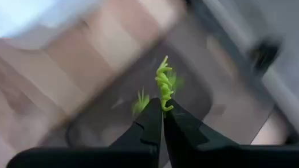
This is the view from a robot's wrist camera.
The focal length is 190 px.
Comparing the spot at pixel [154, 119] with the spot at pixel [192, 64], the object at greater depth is the spot at pixel [192, 64].
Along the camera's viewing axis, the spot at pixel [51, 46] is 0.204 metres out.
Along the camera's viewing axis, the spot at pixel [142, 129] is 0.070 metres out.
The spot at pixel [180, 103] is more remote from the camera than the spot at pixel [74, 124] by 0.042 metres.
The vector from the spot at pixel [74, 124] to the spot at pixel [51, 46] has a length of 0.090 metres.
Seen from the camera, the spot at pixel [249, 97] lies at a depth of 0.285 metres.
